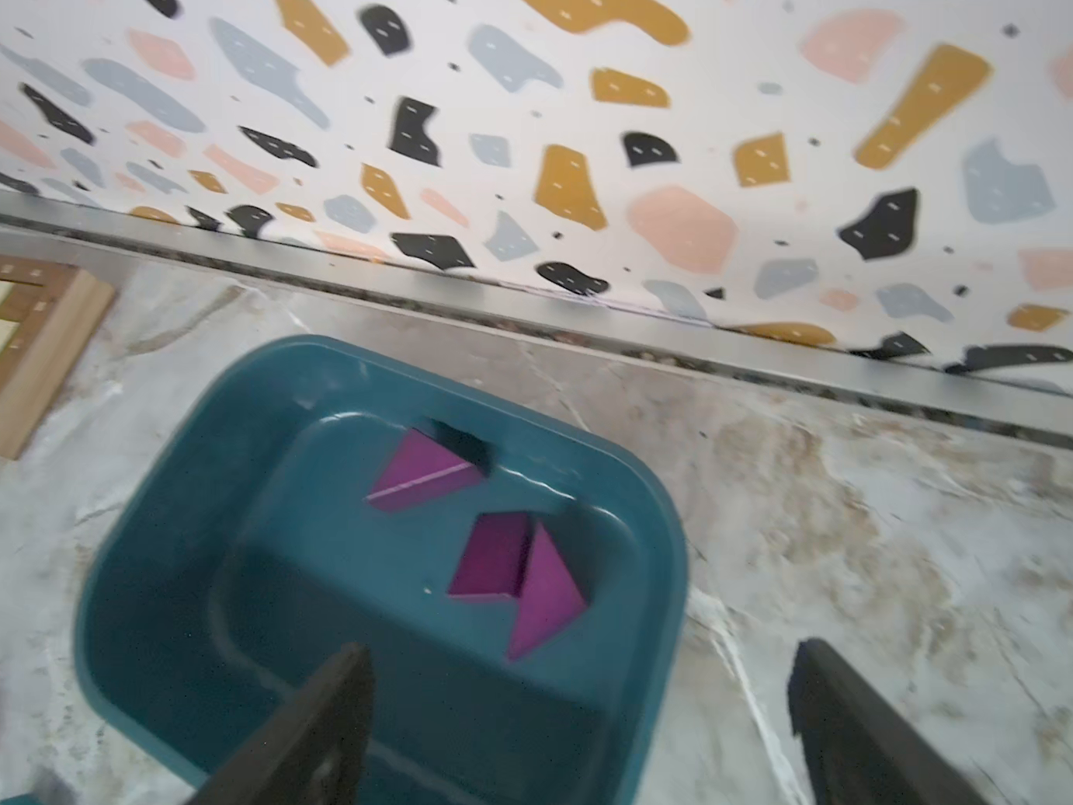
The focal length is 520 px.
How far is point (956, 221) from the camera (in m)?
0.222
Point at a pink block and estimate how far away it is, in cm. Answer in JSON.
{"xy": [551, 602], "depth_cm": 23.6}
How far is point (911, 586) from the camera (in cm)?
24.8
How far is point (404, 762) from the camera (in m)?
0.239
